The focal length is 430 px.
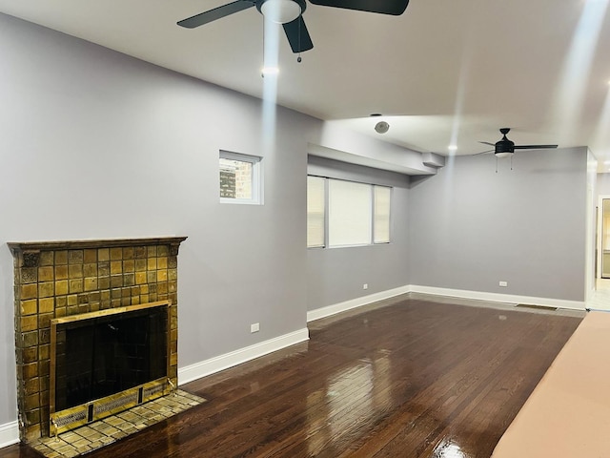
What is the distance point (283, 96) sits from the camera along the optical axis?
4402mm

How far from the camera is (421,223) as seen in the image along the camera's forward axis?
28.7 feet

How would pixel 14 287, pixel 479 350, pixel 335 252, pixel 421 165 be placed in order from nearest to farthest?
pixel 14 287
pixel 479 350
pixel 335 252
pixel 421 165

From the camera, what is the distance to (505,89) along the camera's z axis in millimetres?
4059

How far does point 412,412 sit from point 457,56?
2708 millimetres

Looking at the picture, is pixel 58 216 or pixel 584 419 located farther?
pixel 58 216

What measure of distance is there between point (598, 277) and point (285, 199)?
31.4 ft

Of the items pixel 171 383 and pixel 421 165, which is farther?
pixel 421 165

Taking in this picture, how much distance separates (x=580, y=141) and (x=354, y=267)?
3977 millimetres

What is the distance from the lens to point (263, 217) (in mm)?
4598

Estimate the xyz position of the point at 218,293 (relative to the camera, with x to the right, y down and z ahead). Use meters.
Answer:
(-0.82, 0.61, 4.10)

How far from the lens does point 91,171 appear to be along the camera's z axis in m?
3.16

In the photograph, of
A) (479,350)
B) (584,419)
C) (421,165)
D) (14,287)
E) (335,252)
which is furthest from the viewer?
(421,165)

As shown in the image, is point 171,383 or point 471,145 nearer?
point 171,383

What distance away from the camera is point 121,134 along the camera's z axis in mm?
3332

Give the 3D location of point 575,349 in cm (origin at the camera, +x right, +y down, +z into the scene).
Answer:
(190, 85, 302)

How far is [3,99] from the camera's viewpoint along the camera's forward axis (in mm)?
2719

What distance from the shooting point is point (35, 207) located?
2871 mm

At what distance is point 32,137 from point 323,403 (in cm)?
283

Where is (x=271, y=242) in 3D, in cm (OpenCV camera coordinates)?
(-37, 15, 470)

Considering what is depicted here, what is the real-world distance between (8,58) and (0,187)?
2.69ft

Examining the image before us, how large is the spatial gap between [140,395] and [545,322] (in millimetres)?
5528

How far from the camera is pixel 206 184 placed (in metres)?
3.98
